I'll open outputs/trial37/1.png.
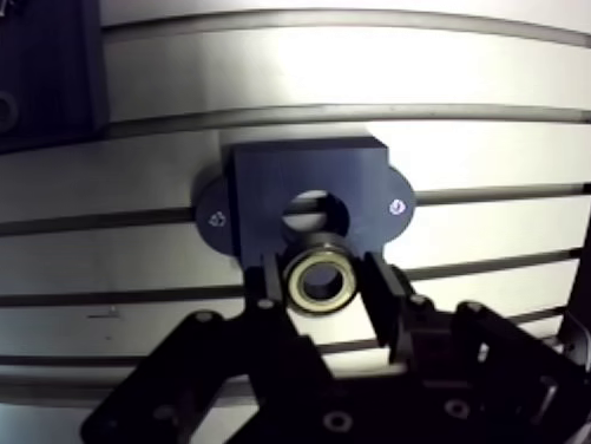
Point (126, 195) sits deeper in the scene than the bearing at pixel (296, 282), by 2.1 inches.
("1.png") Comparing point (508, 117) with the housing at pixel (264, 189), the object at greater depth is point (508, 117).
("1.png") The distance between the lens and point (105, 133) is 8.7 inches.
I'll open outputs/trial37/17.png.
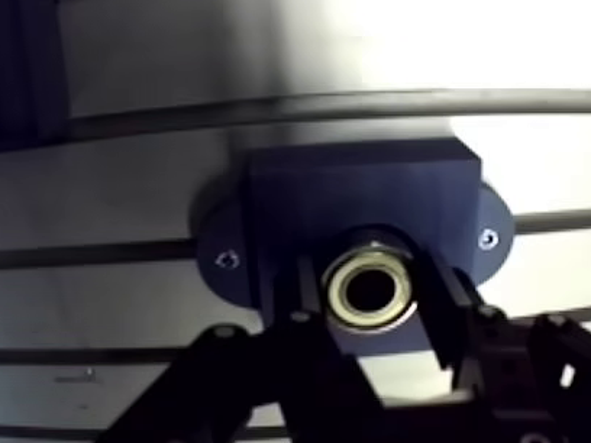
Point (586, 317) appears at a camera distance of 9.3 inches.
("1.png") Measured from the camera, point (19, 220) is 8.8 inches away.
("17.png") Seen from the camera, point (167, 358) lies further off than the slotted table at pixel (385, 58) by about 2.0 inches.
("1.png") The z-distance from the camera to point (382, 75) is 8.8 inches.
